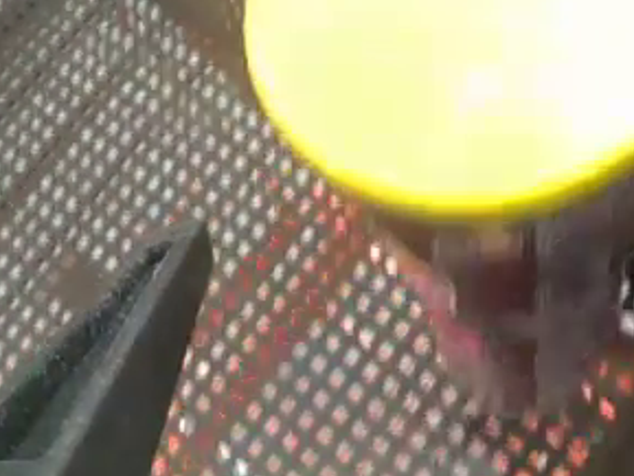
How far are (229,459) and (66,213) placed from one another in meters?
0.16

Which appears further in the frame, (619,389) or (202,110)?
(202,110)

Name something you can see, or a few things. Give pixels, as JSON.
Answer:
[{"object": "yellow-lidded can", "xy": [477, 51]}]

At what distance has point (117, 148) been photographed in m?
0.39

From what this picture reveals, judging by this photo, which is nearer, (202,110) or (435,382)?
(435,382)

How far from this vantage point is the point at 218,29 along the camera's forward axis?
389 millimetres

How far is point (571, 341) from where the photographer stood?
16.1 cm

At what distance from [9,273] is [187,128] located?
0.376 feet

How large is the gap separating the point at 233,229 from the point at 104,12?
6.48 inches

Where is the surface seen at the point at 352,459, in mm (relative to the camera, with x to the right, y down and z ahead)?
(15, 91, 289)

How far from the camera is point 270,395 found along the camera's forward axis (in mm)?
313

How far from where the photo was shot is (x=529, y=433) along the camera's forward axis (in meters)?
0.27

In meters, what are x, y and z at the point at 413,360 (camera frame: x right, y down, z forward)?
(0.041, 0.052, 0.296)

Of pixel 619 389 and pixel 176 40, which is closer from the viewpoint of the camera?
pixel 619 389

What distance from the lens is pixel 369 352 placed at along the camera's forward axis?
30.5 centimetres

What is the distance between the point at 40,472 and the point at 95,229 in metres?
0.31

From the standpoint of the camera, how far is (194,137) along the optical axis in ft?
1.25

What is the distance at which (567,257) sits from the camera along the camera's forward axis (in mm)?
119
